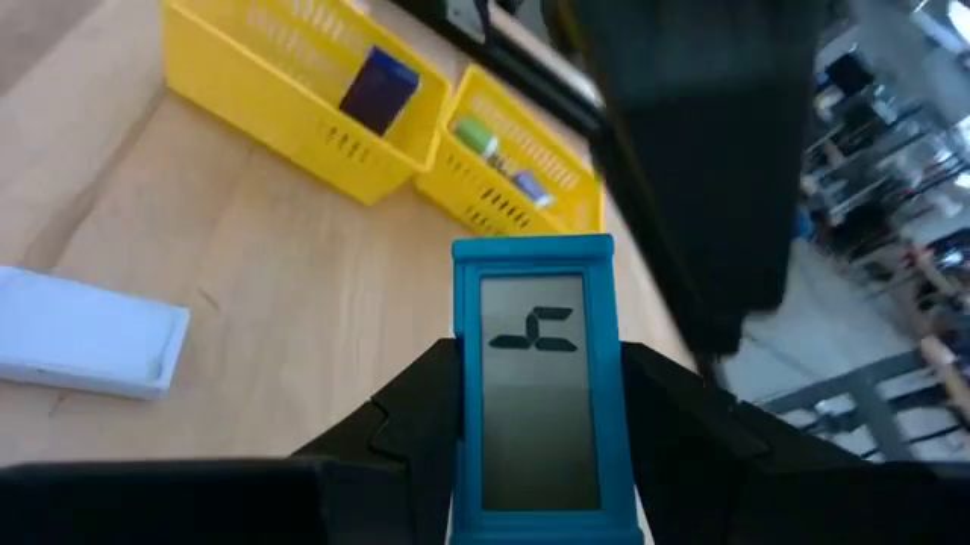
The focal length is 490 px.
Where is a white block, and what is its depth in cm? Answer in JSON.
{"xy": [88, 338], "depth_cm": 17.2}
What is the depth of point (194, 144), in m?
0.256
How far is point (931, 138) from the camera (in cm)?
422.4
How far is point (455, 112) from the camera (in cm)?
39.3
